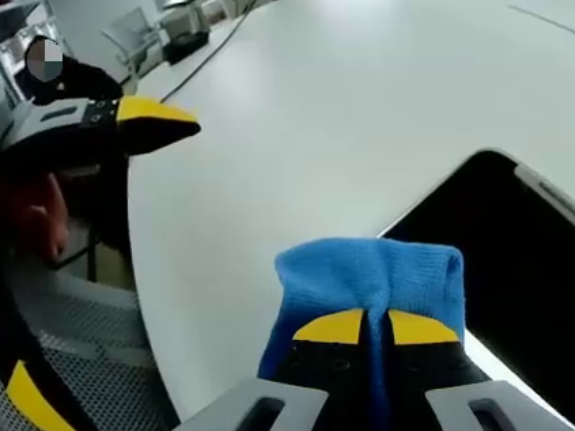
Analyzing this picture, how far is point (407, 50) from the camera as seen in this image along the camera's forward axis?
0.249m

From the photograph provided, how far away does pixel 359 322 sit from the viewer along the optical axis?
95 mm

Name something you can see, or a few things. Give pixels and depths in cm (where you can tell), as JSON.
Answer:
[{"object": "white table", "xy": [374, 82], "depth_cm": 23.6}, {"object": "blue cleaning cloth", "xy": [374, 273], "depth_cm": 11.8}, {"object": "dark rectangular mirror", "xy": [548, 279]}]

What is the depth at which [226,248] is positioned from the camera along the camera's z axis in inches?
7.72

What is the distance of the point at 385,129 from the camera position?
0.199 metres

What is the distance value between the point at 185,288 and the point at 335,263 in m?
0.118

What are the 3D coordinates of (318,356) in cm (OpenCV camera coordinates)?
(0.7, 4.3, 8.1)

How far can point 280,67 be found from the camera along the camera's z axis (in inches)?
12.30

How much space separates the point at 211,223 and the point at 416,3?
0.424m

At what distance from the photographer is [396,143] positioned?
189 mm

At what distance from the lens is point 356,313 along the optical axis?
0.102m

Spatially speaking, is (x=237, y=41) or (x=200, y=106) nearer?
(x=200, y=106)

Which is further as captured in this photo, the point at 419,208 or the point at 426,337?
the point at 419,208

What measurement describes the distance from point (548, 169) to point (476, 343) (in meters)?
0.127

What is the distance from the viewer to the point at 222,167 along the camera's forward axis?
243mm

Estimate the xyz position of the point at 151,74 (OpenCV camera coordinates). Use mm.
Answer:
(-321, -288, 532)

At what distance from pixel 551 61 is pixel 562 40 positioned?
0.084 meters

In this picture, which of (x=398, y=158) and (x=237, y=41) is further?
(x=237, y=41)
